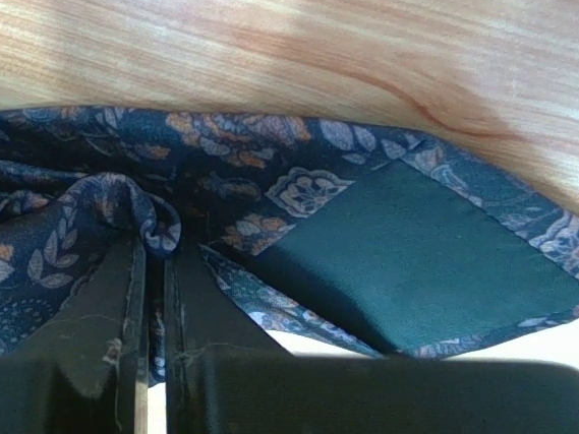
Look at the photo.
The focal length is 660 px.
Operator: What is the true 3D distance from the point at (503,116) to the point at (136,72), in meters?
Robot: My estimate is 0.060m.
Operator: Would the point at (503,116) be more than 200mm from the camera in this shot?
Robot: No.
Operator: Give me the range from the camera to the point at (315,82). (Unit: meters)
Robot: 0.107m, roughly.
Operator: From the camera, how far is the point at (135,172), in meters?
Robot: It's about 0.126m away.
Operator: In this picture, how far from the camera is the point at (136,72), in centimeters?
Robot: About 11.2cm.
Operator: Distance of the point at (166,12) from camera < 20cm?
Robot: Yes.
